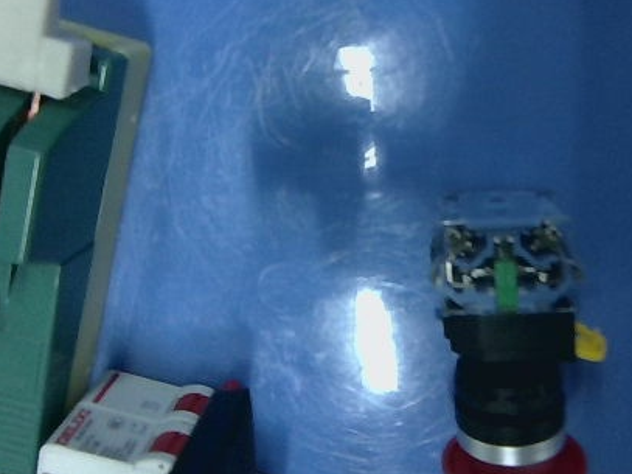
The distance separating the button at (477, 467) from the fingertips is 1.7 centimetres.
